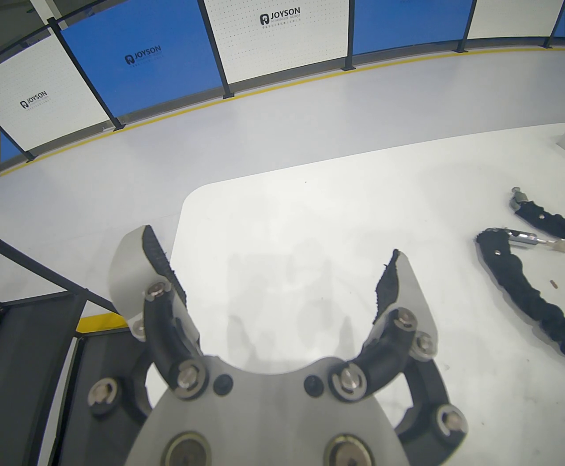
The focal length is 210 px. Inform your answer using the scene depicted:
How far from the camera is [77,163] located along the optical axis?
2.391m

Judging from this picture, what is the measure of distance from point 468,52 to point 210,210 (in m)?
3.840

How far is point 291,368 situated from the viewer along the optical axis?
207 mm

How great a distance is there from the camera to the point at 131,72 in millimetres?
2327

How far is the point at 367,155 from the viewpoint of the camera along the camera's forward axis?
0.397 metres

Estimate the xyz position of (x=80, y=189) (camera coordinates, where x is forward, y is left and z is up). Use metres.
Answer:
(1.982, 1.872, 0.470)

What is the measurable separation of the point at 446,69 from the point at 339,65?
1135 millimetres

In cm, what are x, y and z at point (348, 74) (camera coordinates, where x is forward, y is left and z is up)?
(235.6, -91.6, 188.4)

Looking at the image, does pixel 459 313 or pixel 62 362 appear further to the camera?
pixel 62 362

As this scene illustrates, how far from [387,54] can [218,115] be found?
211.1 centimetres

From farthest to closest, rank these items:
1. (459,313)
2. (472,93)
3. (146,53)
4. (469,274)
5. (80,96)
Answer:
(80,96)
(146,53)
(472,93)
(469,274)
(459,313)

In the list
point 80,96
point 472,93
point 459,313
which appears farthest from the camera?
point 80,96

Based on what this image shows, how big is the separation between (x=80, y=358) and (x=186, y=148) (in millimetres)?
1855

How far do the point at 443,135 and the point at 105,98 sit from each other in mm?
3639

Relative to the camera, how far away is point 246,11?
76.44 inches

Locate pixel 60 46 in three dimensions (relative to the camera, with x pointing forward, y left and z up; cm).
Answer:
(204.5, 236.7, 214.5)

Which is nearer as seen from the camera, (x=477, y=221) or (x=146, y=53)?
(x=477, y=221)

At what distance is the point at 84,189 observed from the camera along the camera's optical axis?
1954mm

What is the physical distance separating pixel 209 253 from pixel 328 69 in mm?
3020

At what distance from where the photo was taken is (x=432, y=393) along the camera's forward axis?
64mm

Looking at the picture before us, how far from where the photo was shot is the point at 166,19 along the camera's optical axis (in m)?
1.975

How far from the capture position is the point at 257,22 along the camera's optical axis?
201.1cm

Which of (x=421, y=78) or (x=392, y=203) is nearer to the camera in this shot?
(x=392, y=203)
